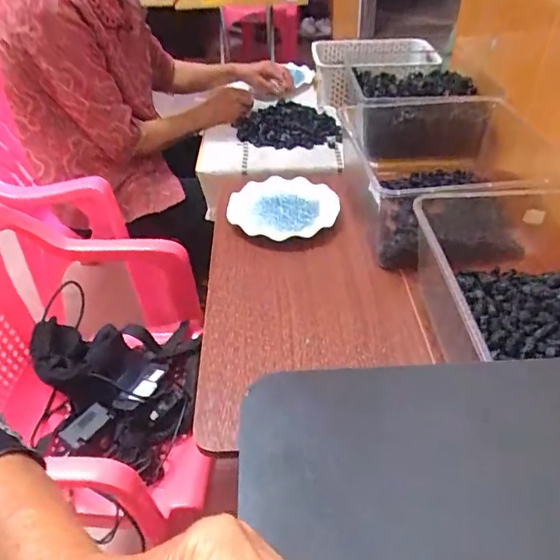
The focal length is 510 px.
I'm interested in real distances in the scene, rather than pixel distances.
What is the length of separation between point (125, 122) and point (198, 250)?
1.033 feet

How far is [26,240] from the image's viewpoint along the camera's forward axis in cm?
123.8

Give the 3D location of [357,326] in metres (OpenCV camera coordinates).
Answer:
(0.118, 0.071, 0.775)

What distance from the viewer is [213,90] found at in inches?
57.07

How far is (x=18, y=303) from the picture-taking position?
854 millimetres

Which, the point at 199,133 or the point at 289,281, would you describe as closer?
the point at 289,281

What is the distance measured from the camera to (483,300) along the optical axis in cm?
63.9

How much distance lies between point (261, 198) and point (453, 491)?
0.652 m

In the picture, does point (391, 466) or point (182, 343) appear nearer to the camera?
point (391, 466)

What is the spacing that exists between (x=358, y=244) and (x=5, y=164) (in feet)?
3.209

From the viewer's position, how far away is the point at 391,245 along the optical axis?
787mm

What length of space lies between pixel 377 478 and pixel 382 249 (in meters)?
0.505

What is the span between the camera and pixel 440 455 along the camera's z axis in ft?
1.089

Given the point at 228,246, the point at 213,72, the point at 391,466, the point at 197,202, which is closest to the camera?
the point at 391,466

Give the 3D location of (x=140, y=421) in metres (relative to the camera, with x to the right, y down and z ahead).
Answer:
(-0.218, 0.221, 0.790)

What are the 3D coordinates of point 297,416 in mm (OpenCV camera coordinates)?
(12, 94, 347)

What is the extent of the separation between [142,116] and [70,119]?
148mm

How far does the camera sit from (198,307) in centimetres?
97.3

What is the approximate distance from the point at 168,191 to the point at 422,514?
3.314ft

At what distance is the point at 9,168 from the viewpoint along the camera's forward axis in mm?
1271

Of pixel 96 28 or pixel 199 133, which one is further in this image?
pixel 199 133

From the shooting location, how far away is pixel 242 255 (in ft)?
2.784

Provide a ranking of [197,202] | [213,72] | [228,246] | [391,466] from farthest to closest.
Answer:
[213,72]
[197,202]
[228,246]
[391,466]
